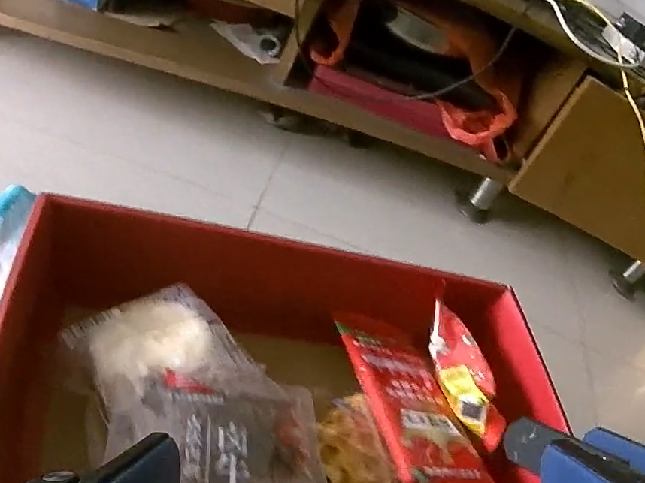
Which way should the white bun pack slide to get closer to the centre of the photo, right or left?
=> right
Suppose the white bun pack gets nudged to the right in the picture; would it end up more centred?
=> yes
